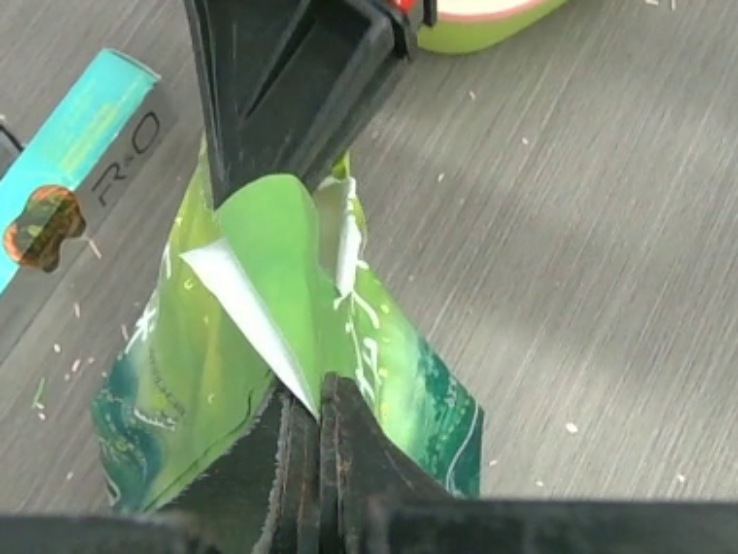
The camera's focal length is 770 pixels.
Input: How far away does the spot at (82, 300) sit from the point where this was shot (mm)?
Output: 437 millimeters
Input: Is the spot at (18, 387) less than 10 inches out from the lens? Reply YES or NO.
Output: NO
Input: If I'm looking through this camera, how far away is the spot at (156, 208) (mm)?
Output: 455 millimeters
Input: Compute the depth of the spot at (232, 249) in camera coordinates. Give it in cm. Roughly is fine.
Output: 15 centimeters
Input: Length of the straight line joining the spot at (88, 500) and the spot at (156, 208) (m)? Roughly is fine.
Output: 0.17 meters
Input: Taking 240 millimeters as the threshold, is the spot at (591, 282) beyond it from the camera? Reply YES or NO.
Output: YES
